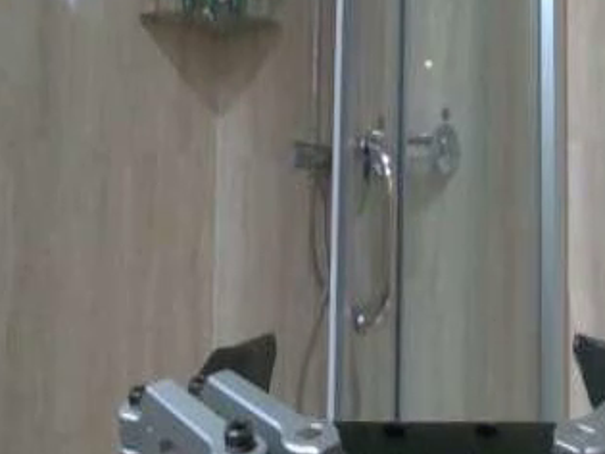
What depth does the camera see point (292, 45) at (centimeters)? Answer: 136.4 cm
What depth does the camera see point (521, 329) at (centimeters)? Answer: 97.8 cm
What depth does the camera see point (477, 247) at (centimeters)? Answer: 104.0 cm
